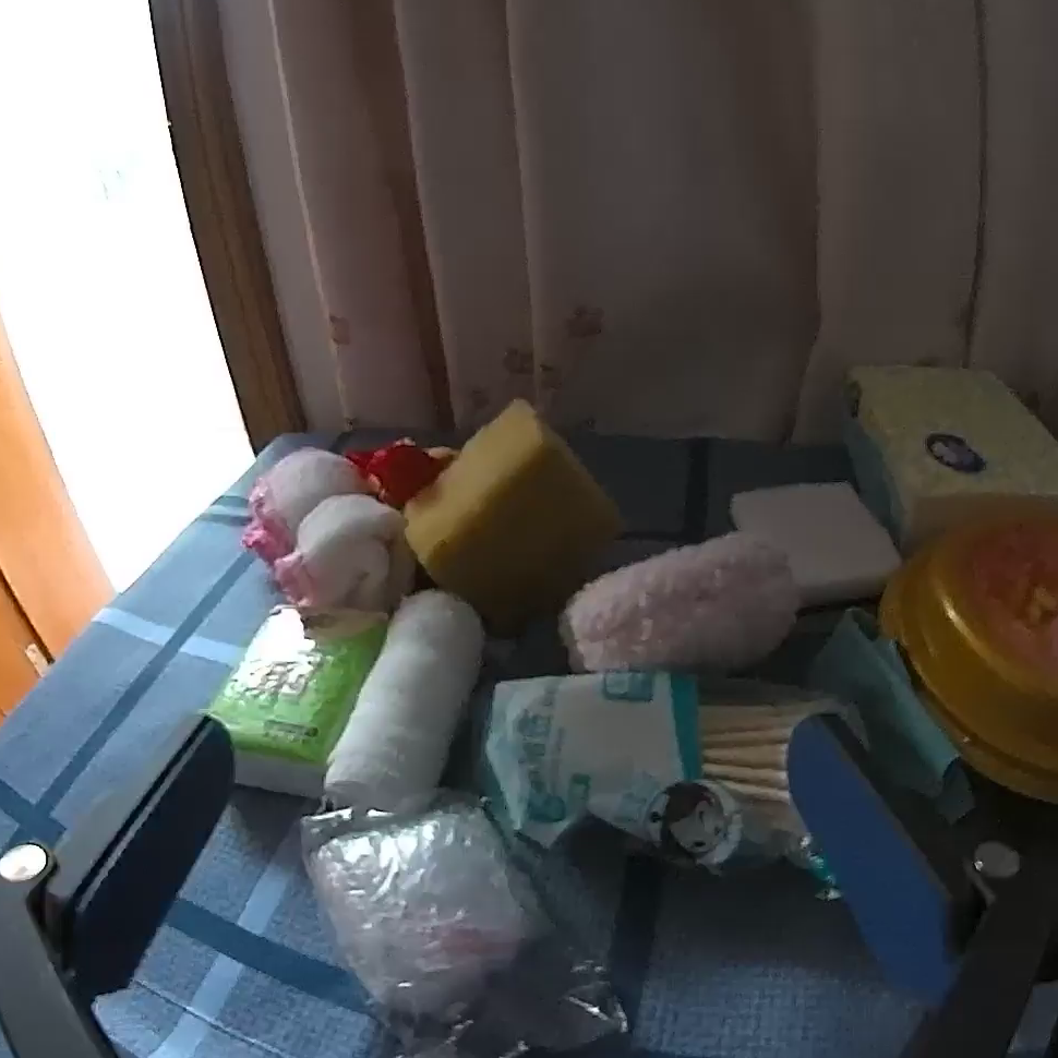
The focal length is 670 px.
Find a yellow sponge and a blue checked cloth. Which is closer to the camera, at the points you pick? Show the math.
Yellow sponge: at (512, 529), depth ≈ 21.6 cm
Blue checked cloth: at (766, 1022), depth ≈ 11.5 cm
Compare the depths: 11.5 < 21.6
Closer to the camera: blue checked cloth
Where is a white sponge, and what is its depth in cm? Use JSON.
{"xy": [839, 549], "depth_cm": 21.1}
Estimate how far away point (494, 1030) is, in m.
0.116
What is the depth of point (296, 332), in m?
0.413
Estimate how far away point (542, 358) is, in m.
0.334
